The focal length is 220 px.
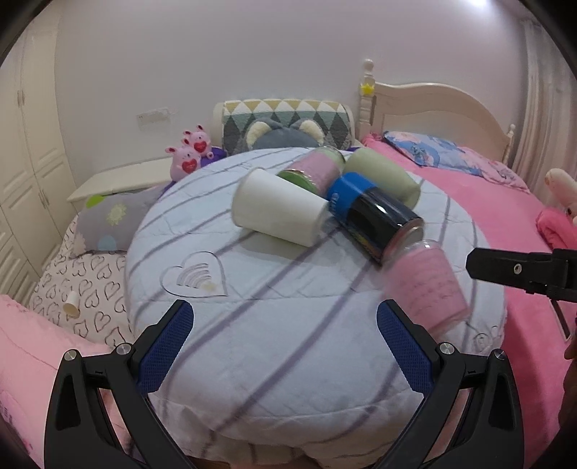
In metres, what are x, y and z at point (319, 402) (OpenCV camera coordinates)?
(0.024, 0.111, 0.117)

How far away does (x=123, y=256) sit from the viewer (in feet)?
2.615

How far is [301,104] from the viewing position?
1037 millimetres

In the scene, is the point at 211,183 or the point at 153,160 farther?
the point at 153,160

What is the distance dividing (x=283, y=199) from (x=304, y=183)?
0.156 feet

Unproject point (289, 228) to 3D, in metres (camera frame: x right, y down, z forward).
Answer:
(0.006, -0.008, 0.216)

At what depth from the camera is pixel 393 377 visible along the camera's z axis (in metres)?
0.125

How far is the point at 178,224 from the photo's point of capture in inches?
10.54

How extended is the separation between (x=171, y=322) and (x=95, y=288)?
0.931 metres

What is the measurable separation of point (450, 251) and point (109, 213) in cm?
122.0

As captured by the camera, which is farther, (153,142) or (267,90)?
(153,142)

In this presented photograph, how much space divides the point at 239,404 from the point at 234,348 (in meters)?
0.044

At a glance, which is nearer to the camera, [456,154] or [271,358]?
[271,358]

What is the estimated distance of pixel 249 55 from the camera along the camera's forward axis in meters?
0.907

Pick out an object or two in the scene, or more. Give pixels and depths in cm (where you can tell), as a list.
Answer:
- pink bed [479,188]
- black can [375,224]: 20.4 cm
- white cup [277,213]: 21.5 cm

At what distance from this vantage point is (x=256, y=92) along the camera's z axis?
1058 millimetres

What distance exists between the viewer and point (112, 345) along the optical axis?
0.485 meters

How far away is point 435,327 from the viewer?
11.7cm
